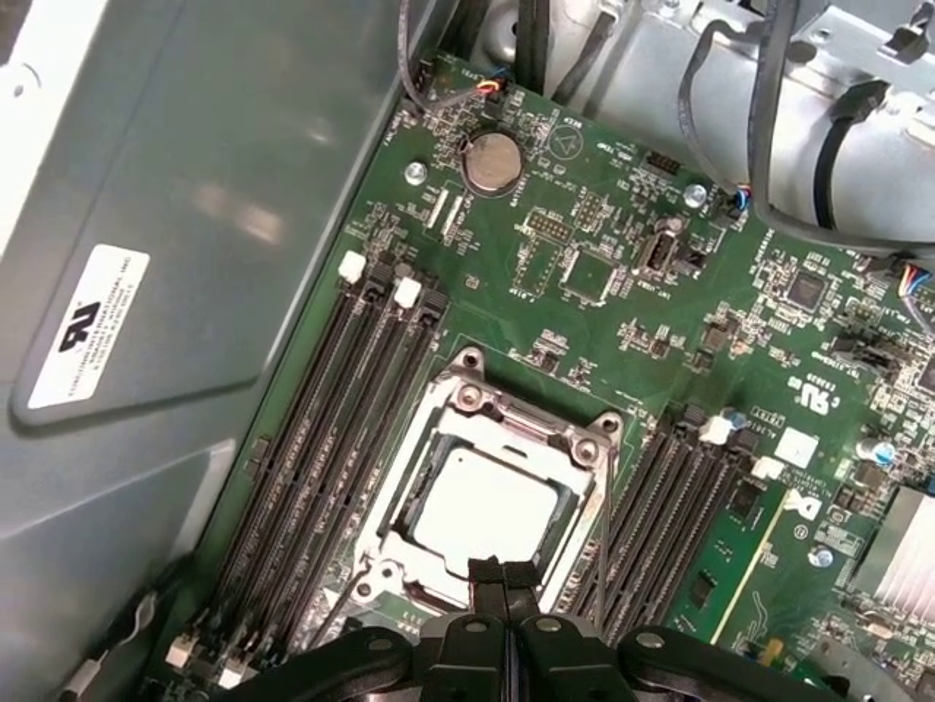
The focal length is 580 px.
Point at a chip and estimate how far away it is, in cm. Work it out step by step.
Pixel: (490, 505)
Endpoints: (427, 495), (538, 546)
Size in the image = sqrt((538 - 427)^2 + (546 - 495)^2) = 122 px
Real size ≈ 4.4 cm
Depth = focal length * real size / size in the image = 580 * 4.4 / 122 = 20.9 cm
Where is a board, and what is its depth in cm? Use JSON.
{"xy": [585, 190], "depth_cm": 20.8}
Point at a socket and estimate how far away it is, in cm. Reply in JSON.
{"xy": [531, 411], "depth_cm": 20.6}
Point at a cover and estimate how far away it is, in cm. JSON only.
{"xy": [398, 505], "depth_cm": 20.7}
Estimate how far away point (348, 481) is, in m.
0.209
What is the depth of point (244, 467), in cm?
21.2
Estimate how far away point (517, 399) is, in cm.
20.6
